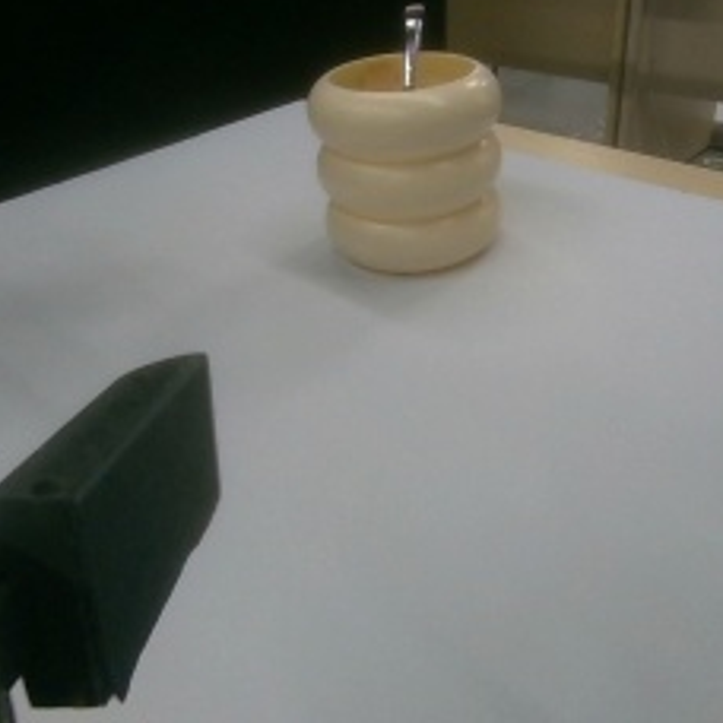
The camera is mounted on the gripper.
Ignore everything else; how wide is the cup seen at (410,160)?
Answer: 9.7 centimeters
From where this photo was taken, how far away is the cup seen at (410,160)?
Answer: 34.6 centimeters
